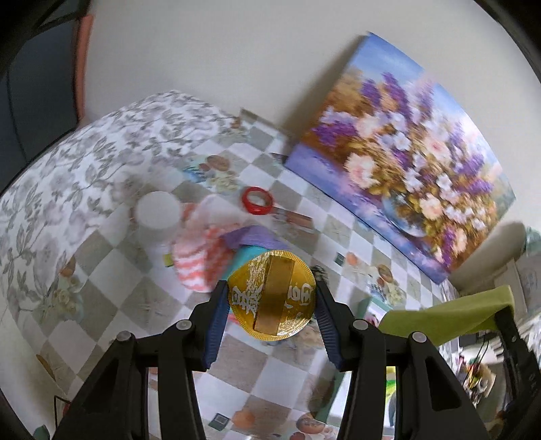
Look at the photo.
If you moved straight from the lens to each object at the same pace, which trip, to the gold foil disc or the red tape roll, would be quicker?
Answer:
the gold foil disc
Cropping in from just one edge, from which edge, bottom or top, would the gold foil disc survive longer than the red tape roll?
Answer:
top
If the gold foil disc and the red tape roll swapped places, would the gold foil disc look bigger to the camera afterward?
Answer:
no
